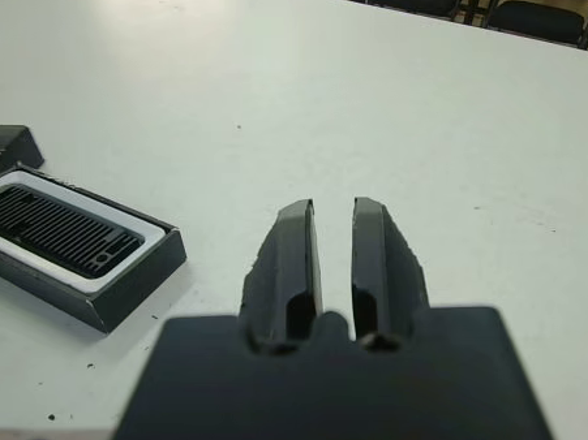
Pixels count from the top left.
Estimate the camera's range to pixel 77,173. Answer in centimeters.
It's about 25.7 centimeters away.
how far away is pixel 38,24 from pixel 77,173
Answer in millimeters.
334 millimeters
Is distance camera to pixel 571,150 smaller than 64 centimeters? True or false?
true
